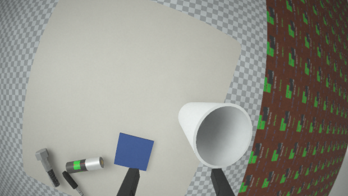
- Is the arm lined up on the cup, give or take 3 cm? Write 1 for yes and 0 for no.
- 0
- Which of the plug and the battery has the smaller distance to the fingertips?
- Should be the battery.
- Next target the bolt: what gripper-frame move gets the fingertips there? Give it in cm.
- Shift 23.4 cm left, 4.7 cm down and 5.0 cm forward.
